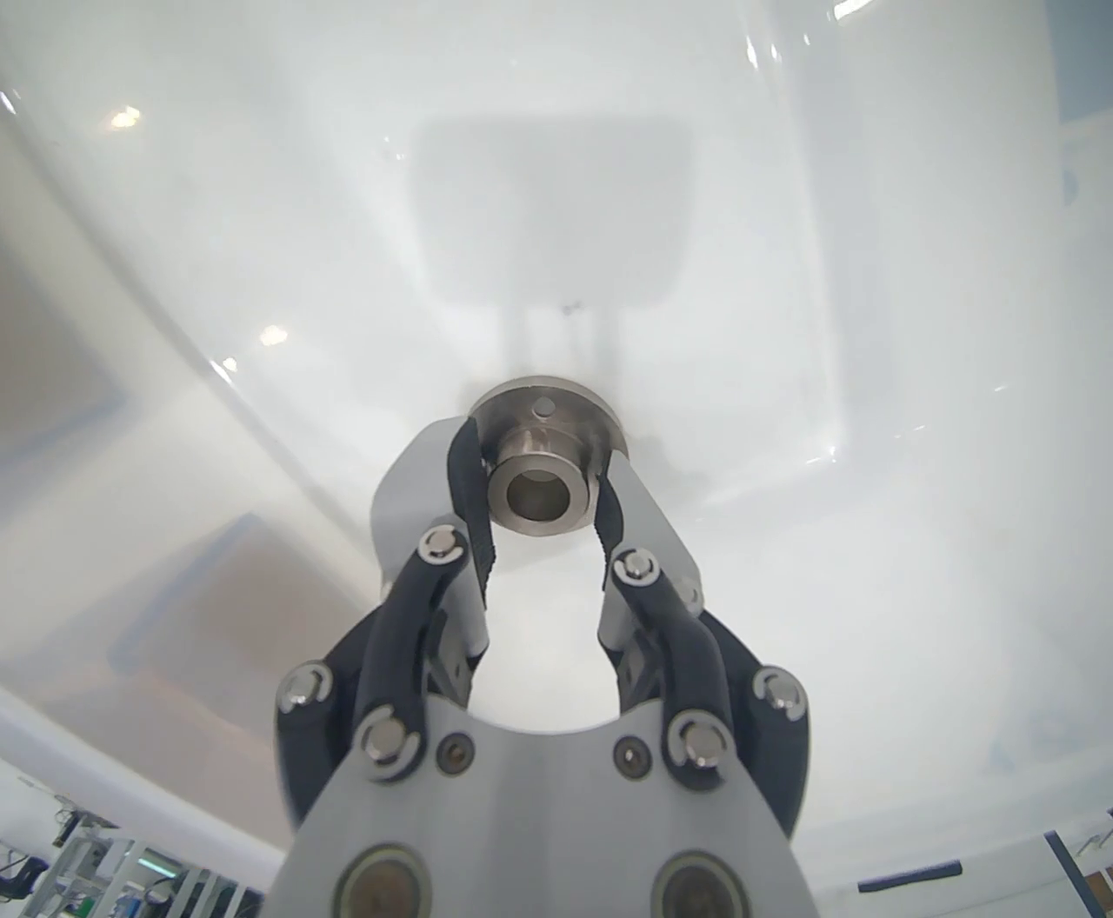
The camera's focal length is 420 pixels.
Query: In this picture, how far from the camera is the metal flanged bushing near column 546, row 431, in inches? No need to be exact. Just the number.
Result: 5
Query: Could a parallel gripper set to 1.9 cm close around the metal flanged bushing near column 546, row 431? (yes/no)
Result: no
